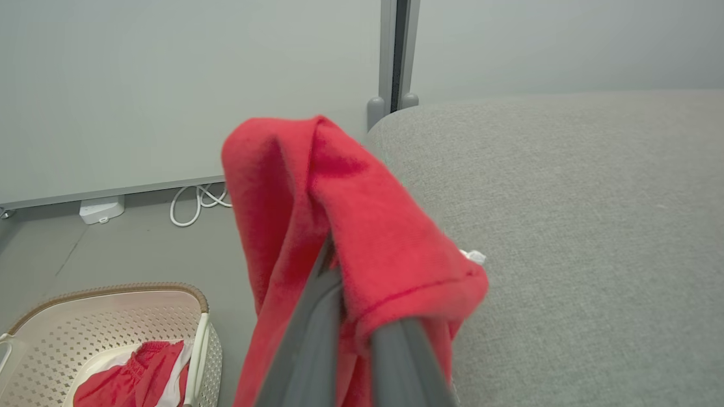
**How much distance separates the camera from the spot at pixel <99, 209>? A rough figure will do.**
about 76 cm

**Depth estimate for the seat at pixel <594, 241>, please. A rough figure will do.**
about 24 cm

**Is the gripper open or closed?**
The gripper is closed on a piece of red cloth.

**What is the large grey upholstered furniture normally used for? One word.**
Sitting

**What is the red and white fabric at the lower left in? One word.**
Basket

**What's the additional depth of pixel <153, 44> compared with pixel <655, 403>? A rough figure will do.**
about 39 cm

